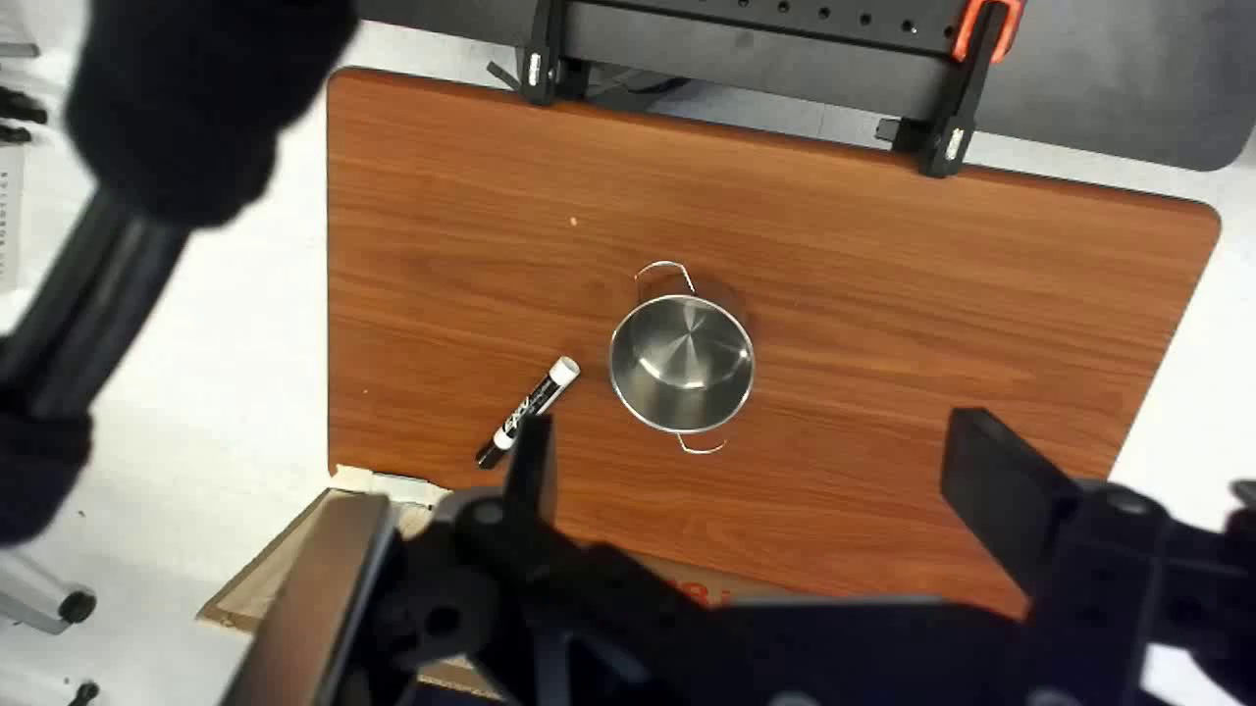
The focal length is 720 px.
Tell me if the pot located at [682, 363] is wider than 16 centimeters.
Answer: nope
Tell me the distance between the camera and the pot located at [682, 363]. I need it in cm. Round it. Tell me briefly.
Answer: About 52 centimeters from the camera.
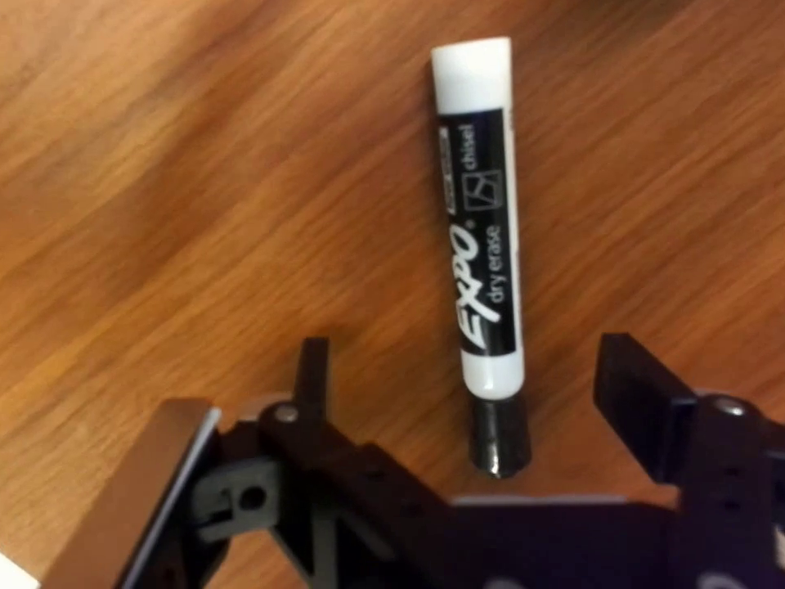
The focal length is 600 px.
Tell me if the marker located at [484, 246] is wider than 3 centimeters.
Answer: nope
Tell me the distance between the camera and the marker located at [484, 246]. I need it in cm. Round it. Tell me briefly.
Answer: About 14 centimeters from the camera.
